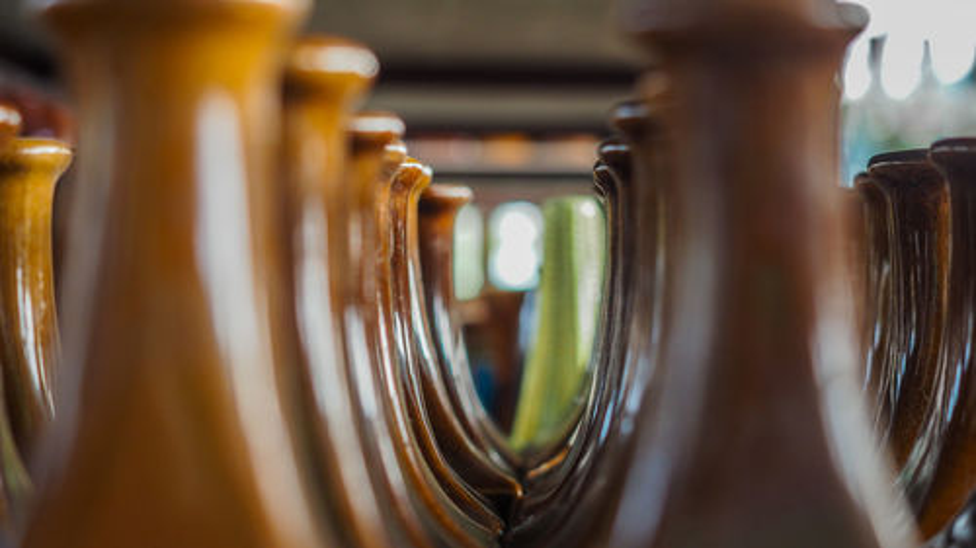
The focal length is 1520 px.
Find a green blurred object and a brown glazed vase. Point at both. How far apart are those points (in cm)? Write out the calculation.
Green blurred object: pixel (563, 320), depth ≈ 117.4 cm
Brown glazed vase: pixel (330, 272), depth ≈ 62.1 cm
Difference in the image plane ≈ 12.8 cm
Depth difference = 117.4 − 62.1 = 55.3 cm
Distance = √(difference in the image plane² + depth difference²) = √(12.8² + 55.3²) = 56.8 cm
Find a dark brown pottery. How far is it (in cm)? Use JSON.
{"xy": [912, 291], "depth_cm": 79.5}
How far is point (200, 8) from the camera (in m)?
0.562
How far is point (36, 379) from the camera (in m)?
0.737
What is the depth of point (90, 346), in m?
0.575
